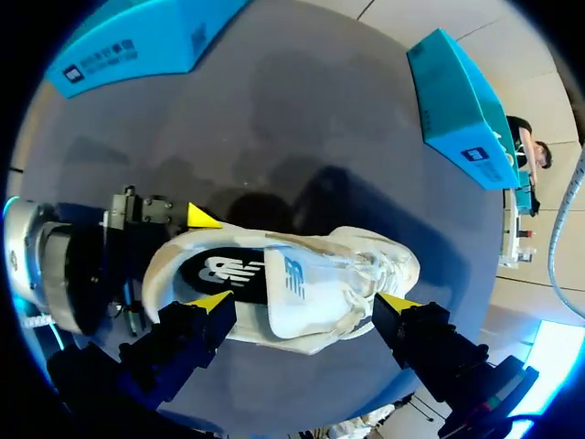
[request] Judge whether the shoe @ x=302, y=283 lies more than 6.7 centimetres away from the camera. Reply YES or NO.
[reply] YES
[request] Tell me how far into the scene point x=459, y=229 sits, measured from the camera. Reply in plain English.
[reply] The range from the camera to point x=459, y=229 is 33.5 centimetres.
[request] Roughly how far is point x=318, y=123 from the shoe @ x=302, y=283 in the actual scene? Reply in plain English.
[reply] Measured in 3D, the distance from point x=318, y=123 to the shoe @ x=302, y=283 is 20.2 centimetres.
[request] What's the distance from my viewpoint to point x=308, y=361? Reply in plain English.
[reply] Measured from the camera, point x=308, y=361 is 23.2 centimetres away.
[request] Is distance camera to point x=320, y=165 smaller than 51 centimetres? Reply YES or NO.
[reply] YES
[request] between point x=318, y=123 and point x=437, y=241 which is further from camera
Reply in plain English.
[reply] Between point x=318, y=123 and point x=437, y=241, the one lying at greater depth is point x=437, y=241.
